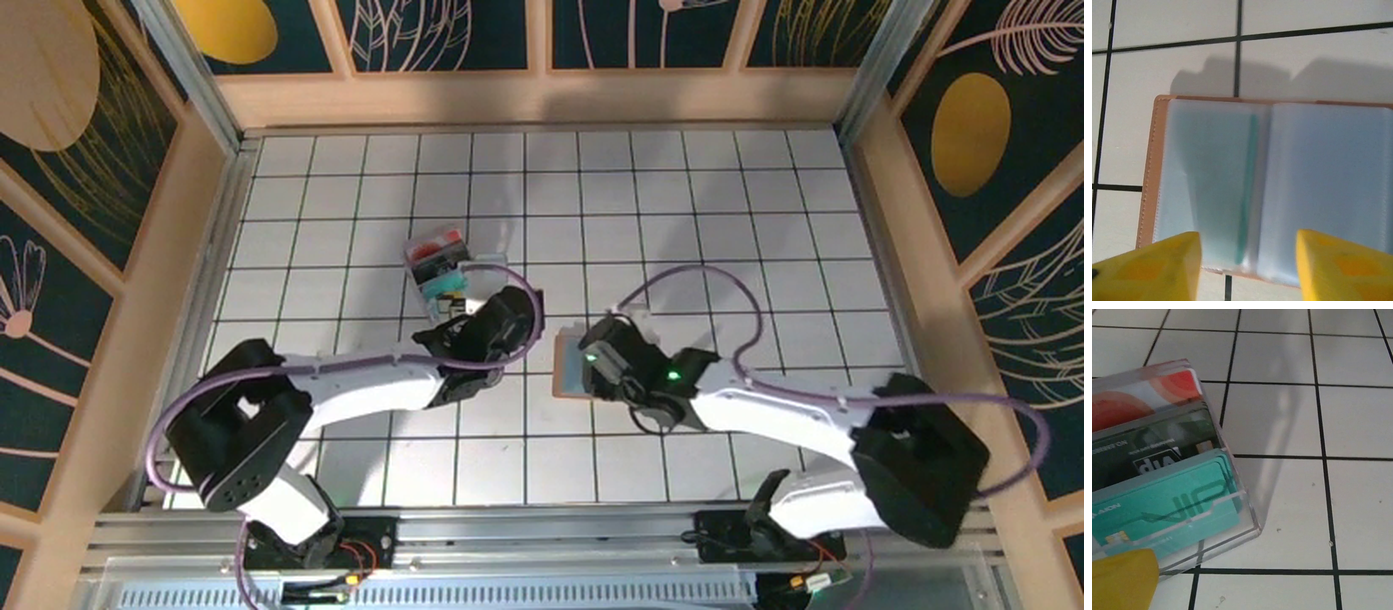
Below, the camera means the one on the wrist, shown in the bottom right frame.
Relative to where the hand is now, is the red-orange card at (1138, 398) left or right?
For the red-orange card at (1138, 398), it's left.
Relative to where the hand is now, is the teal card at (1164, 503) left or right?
For the teal card at (1164, 503), it's left.
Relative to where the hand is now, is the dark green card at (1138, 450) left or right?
For the dark green card at (1138, 450), it's left.
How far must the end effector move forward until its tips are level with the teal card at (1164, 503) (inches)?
About 2.7 inches along the axis.
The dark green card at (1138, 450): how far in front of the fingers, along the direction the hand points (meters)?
About 0.088 meters along the axis.
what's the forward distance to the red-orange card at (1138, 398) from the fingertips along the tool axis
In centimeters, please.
Approximately 10.5 centimeters.
